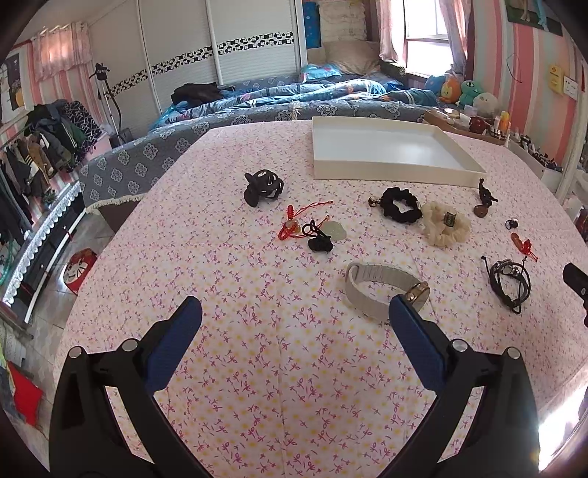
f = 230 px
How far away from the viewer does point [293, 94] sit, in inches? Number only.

56.3

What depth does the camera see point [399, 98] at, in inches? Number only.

36.7

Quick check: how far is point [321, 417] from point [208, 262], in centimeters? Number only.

19.6

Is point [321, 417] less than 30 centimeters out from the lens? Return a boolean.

True

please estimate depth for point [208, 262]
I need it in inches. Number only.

9.7

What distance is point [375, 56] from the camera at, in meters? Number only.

1.836

